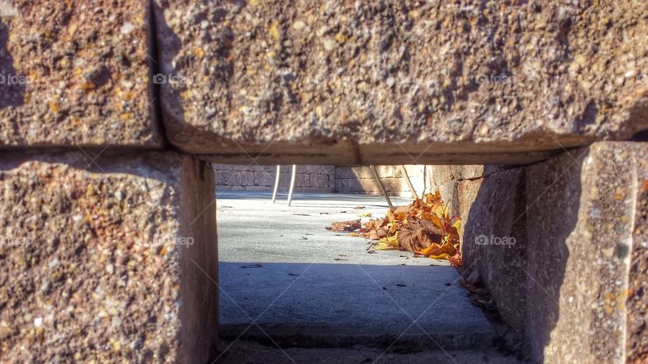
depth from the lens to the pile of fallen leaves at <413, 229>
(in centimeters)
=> 247.4 centimeters
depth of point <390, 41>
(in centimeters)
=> 116.4 centimeters
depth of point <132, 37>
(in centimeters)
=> 113.7 centimeters
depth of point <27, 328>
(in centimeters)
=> 117.5 centimeters
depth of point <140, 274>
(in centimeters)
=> 117.3 centimeters
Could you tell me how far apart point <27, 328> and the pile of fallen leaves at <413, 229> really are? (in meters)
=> 1.531 meters
